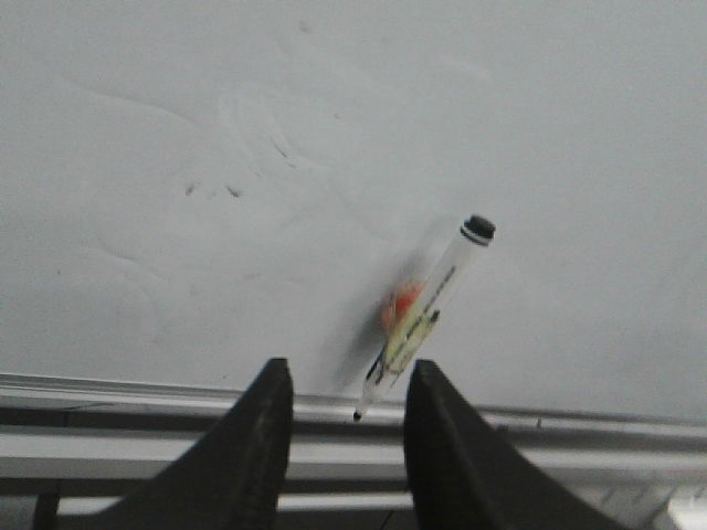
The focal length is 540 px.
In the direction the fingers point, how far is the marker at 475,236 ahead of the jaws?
13.7 centimetres more.
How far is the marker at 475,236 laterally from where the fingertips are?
That's 5.8 centimetres right.
